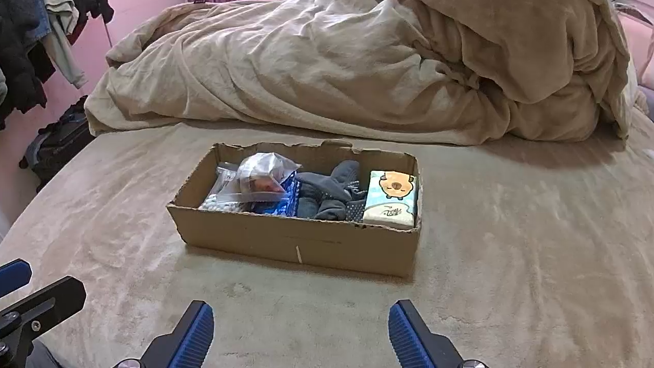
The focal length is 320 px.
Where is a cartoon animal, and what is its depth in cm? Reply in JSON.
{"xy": [395, 184], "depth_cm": 29.2}
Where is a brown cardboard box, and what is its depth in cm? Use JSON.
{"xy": [375, 249], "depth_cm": 27.5}
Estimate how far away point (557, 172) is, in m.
0.39
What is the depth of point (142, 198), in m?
0.45
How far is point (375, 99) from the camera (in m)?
0.46
